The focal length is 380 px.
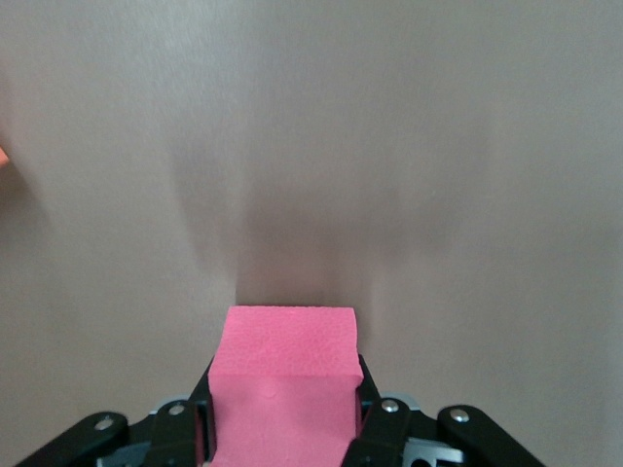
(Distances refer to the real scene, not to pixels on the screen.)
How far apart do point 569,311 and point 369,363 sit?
10.8 centimetres

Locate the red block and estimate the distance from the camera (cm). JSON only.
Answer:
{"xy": [284, 375], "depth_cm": 12.1}

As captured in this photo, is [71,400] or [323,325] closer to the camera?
[323,325]

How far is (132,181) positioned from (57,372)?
106 millimetres

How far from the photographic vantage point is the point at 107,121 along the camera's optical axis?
0.163 meters

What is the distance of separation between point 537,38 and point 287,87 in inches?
4.40

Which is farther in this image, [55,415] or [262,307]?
[55,415]

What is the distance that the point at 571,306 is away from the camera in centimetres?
19.5

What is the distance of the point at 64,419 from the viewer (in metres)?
0.192

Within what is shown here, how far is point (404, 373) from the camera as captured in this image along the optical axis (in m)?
0.198

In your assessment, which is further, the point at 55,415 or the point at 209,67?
the point at 55,415

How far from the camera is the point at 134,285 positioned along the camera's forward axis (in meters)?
0.180

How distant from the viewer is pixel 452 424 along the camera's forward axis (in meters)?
0.102

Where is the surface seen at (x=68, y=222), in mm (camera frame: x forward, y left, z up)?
(172, 113, 6)

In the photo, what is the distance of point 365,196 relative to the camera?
17.6cm

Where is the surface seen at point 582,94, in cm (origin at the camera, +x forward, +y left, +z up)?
(17.0, -12.2, 6.4)

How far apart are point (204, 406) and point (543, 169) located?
0.177 metres

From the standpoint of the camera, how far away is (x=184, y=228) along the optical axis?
0.175 meters
